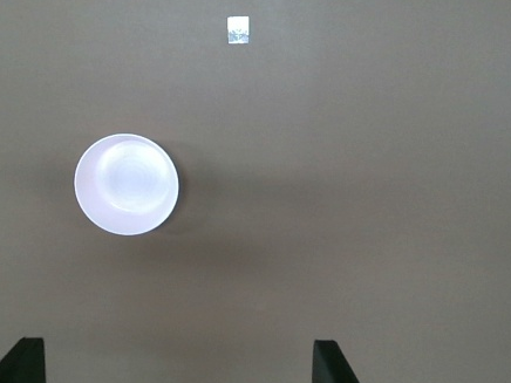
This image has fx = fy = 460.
[request] In standard image coordinates, is the x value of the pink bowl at pixel (127, 184) less than half the image width?
[reply] Yes
[request] Which side edge of the image is the pink bowl at pixel (127, 184) not close to, right or left?
[reply] Right
